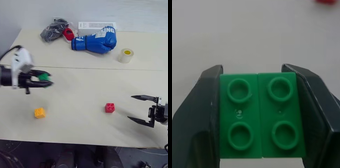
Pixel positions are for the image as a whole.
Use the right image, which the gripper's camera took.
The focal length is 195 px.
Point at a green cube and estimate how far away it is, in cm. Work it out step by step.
Position in the image: (262, 121)
Edges: (278, 73), (284, 157)
Apparent span = sqrt((284 - 278)**2 + (157 - 73)**2) = 84 px
Actual span ~ 3.1 cm
Depth = focal length * actual span / apparent span = 195 * 3.1 / 84 = 7.2 cm
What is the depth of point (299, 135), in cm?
7.1
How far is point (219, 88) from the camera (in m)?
0.076
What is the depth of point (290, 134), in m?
0.071
